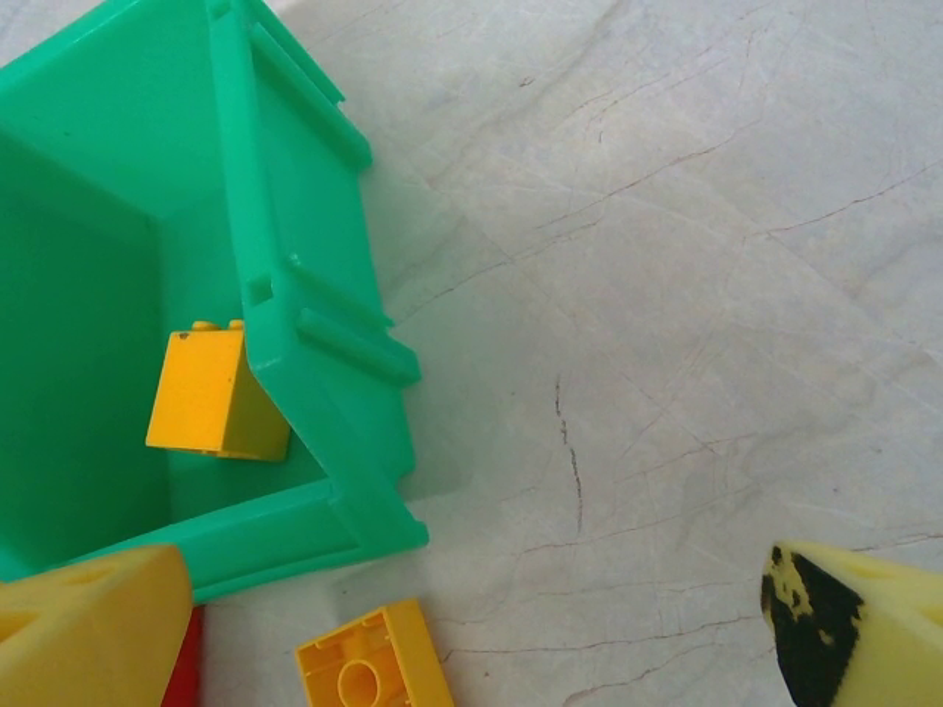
[INFO] the yellow lego at (214,411) camera depth: 178 mm
[INFO] the green bin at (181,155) approach-axis distance ahead of gripper: 169 mm
[INFO] the yellow lego at (214,411) left/right from fingers: 79 mm left
[INFO] the green bin above/below tool axis (wrist cam): 43 mm up
[INFO] required lateral move for the green bin: Left
